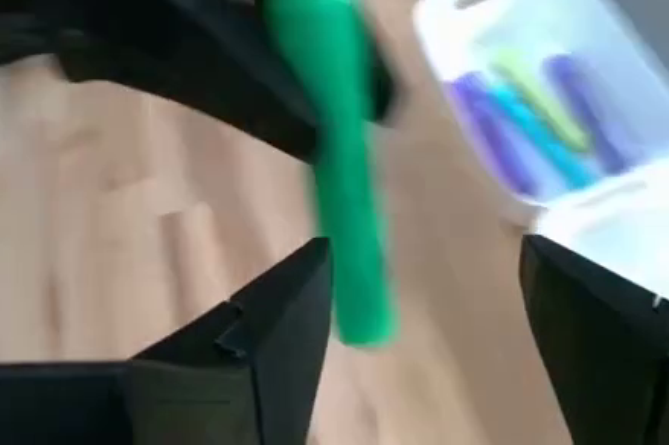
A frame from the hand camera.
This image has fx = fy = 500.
| L/R offset from the gripper to the white tray at (561, 95) | right 14.3 cm |
| TCP approach distance the white tray at (561, 95) | 32.9 cm |
